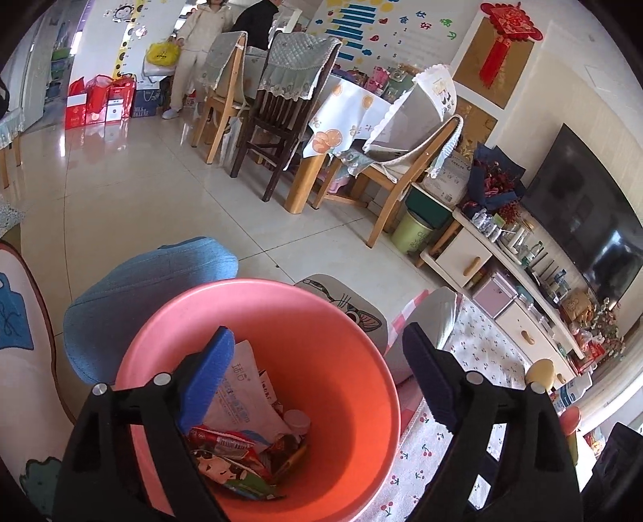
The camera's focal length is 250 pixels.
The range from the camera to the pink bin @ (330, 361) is 0.24 m.
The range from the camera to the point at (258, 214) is 1.23 m.
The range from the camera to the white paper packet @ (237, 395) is 0.23 m.
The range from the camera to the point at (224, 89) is 1.15 m.
